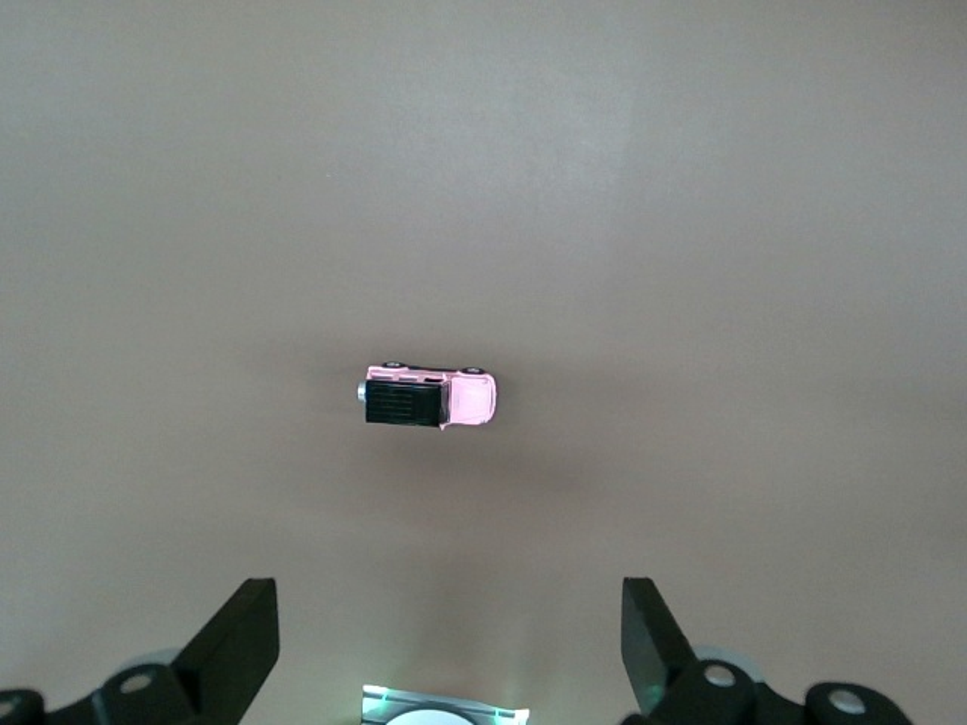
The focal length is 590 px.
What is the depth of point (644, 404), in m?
0.591
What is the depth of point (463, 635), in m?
0.666
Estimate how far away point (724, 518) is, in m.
0.618
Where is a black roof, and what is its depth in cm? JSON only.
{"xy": [401, 404], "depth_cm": 54.7}
